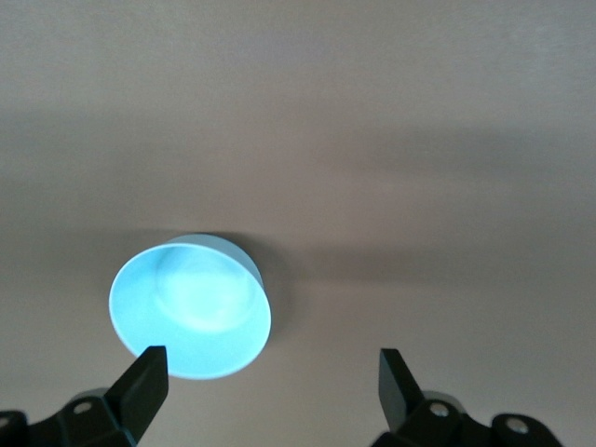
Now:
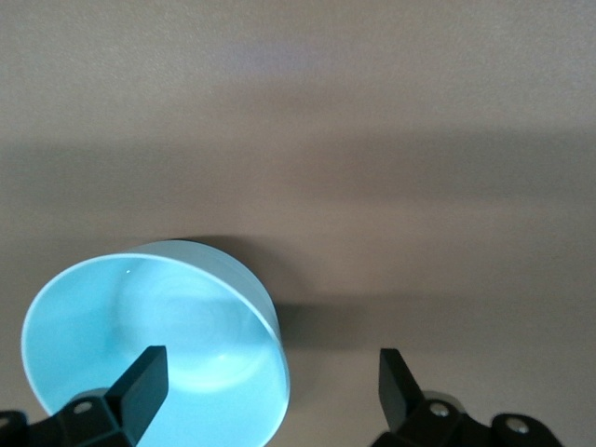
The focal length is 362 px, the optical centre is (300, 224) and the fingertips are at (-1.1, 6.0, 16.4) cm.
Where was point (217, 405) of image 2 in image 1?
[221, 339]
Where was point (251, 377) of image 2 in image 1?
[246, 320]
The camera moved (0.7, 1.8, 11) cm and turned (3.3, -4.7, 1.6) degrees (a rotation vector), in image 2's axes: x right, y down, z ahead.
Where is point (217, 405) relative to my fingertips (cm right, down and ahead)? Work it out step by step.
In image 1: (221, 339)
Lens distortion: small
Without the rotation = (221, 339) rotated by (-3.3, 4.7, -1.6) degrees = (254, 362)
Parallax in y = 362 − 405 = -43 px
Pixels from centre = 362 − 224 = 138 px
Depth = (focal length × move down − pixels from centre × move ahead) / parallax = (362 × 1.8 − 138 × 11) / (-43) = (651.6 − 1518) / (-43) = -866.4 / (-43) = 20.1 cm
Right of the camera = (x − centre x) × depth / focal length = (217 − 300) × 20.1 / 362 = -4.6 cm
Down from the camera = (y − centre y) × depth / focal length = (405 − 224) × 20.1 / 362 = 10.1 cm
From the fingertips = (right, down, depth) − fingertips = (-4.6, 10.1, 20.1) − (-1.1, 6.0, 16.4) = (-3.5, 4.1, 3.7) cm
Would the fingertips close on that exact spot? no
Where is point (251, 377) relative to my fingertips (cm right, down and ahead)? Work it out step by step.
In image 1: (246, 320)
Lens distortion: small
Without the rotation = (246, 320) rotated by (-3.3, 4.7, -1.6) degrees = (278, 343)
Parallax in y = 343 − 377 = -34 px
Pixels from centre = 343 − 224 = 119 px
Depth = (focal length × move down − pixels from centre × move ahead) / parallax = (362 × 1.8 − 119 × 11) / (-34) = (651.6 − 1309) / (-34) = -657.4 / (-34) = 19.3 cm
Right of the camera = (x − centre x) × depth / focal length = (251 − 300) × 19.3 / 362 = -2.6 cm
Down from the camera = (y − centre y) × depth / focal length = (377 − 224) × 19.3 / 362 = 8.2 cm
From the fingertips = (right, down, depth) − fingertips = (-2.6, 8.2, 19.3) − (-1.1, 6.0, 16.4) = (-1.5, 2.2, 2.9) cm
Would the fingertips close on that exact spot? no
